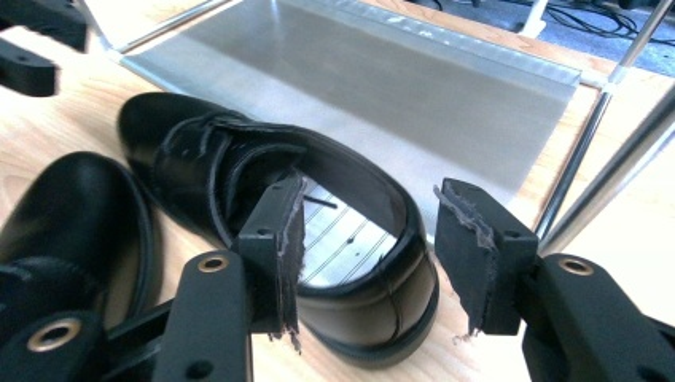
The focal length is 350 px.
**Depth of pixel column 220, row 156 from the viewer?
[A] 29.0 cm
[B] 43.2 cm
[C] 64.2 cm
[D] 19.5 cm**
[D] 19.5 cm

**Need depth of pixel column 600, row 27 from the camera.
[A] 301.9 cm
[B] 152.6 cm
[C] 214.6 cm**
[B] 152.6 cm

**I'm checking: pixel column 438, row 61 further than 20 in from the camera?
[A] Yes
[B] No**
[B] No

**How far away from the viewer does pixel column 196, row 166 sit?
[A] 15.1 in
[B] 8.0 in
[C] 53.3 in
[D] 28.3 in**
[B] 8.0 in

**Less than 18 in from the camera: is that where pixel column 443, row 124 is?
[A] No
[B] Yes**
[B] Yes

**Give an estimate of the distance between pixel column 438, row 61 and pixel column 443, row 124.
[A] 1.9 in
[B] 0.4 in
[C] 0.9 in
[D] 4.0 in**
[D] 4.0 in

